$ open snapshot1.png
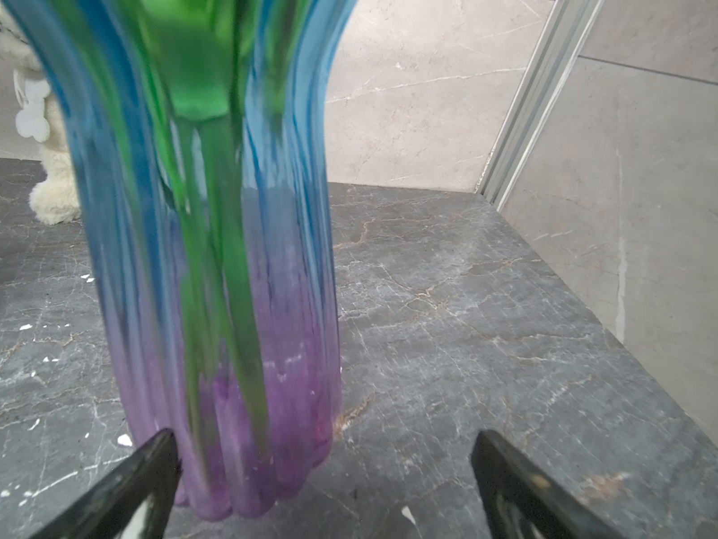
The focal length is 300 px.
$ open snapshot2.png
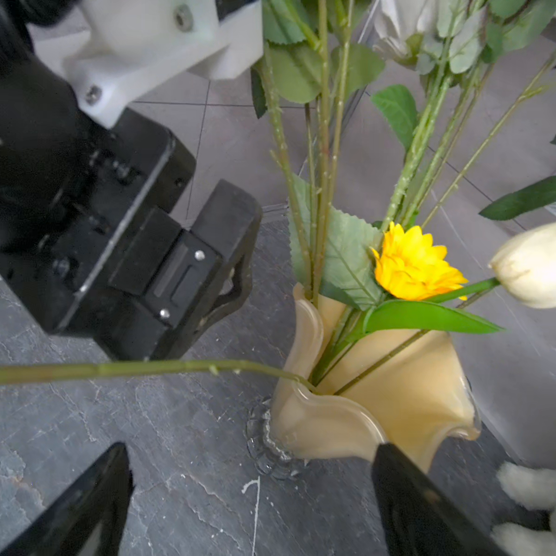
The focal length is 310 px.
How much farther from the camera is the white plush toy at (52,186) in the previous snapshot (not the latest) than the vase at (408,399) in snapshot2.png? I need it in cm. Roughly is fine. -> 4 centimetres
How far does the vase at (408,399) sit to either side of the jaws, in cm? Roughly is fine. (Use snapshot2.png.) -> Right: 12 centimetres
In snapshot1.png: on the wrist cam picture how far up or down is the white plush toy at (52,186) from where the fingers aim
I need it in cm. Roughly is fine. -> Up: 3 centimetres
